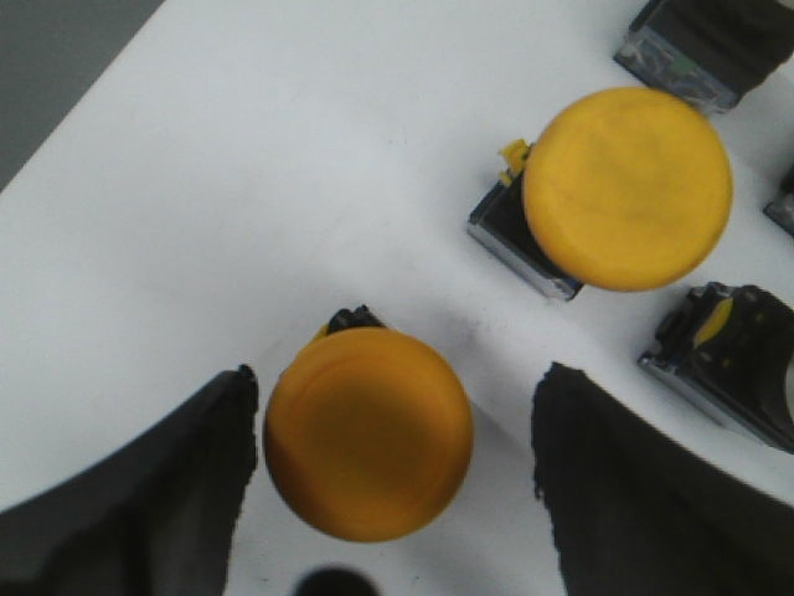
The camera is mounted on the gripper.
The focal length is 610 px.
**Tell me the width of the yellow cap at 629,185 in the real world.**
1.5 inches

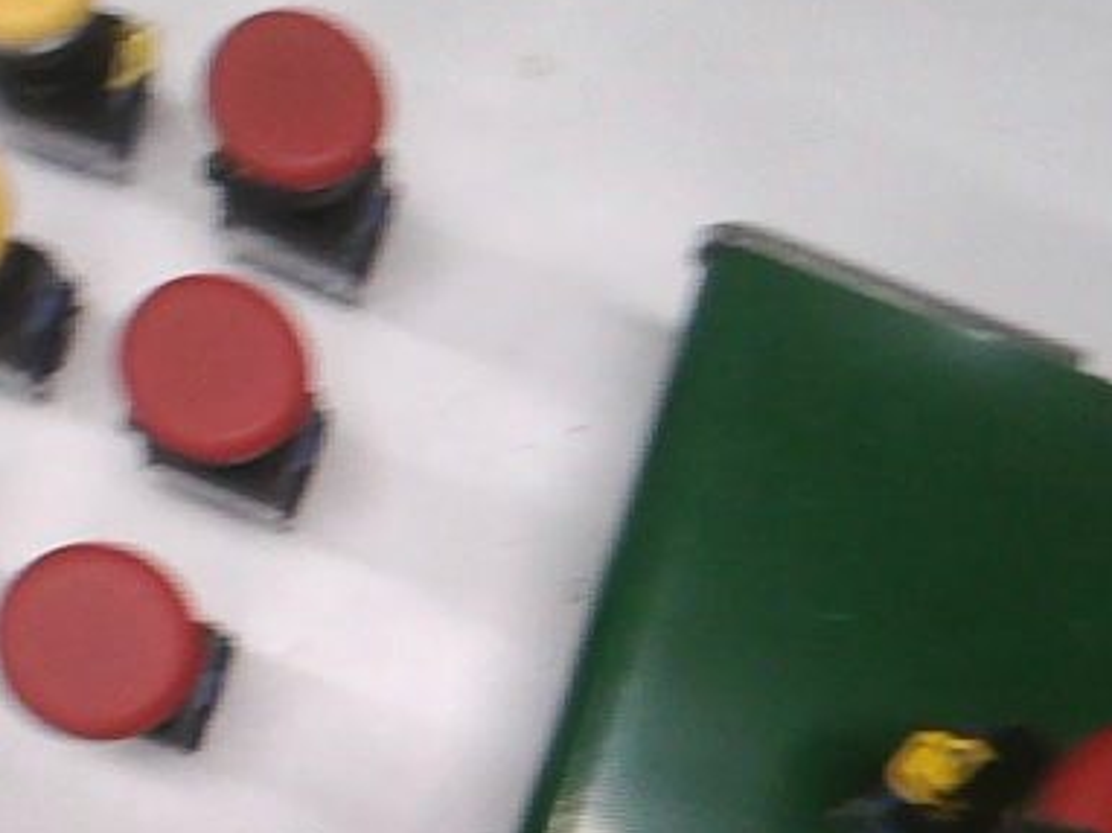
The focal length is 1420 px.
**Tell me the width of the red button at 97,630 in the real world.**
1.5 inches

